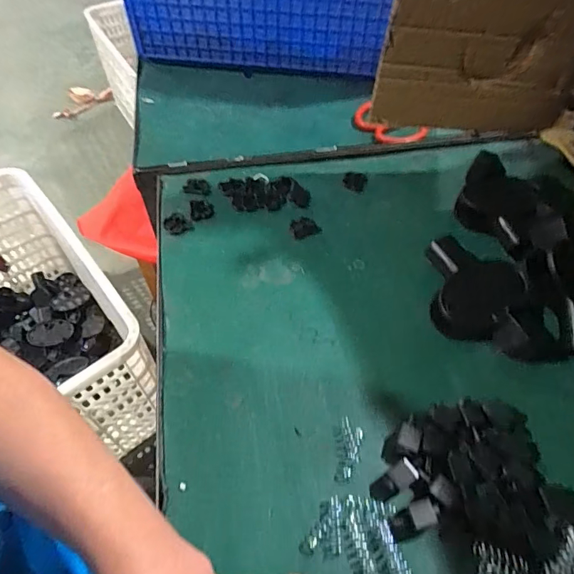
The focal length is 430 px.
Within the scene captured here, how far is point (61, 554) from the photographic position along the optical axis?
1.102 feet

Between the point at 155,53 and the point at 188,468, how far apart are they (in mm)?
606

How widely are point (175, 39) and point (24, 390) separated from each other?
566mm

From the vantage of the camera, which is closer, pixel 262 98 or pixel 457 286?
pixel 457 286

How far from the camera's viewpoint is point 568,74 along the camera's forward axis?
1.446 feet

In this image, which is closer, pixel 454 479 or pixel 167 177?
pixel 454 479

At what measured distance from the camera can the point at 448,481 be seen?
335 mm

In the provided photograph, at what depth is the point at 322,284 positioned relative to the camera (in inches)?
18.14

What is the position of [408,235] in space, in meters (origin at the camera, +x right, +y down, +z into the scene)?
(0.136, -0.057, 0.486)

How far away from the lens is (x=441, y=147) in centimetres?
55.3

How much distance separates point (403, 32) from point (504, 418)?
1.178 feet

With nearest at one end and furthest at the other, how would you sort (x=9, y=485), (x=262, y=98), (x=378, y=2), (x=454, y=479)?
(x=9, y=485)
(x=454, y=479)
(x=378, y=2)
(x=262, y=98)

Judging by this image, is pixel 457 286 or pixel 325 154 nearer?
pixel 457 286

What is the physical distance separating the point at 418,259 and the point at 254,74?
1.375 ft

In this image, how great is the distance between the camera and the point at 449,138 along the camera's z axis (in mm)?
555

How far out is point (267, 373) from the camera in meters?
0.406

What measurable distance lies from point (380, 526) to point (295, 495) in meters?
0.068

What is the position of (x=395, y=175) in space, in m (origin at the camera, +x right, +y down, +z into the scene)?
(0.136, -0.140, 0.545)

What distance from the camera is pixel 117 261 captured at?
133.5 centimetres

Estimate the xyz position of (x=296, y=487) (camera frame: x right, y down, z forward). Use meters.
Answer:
(0.007, 0.163, 0.352)

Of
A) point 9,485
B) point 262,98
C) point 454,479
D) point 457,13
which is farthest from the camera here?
point 262,98

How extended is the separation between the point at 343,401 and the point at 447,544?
130mm

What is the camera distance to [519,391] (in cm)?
38.9
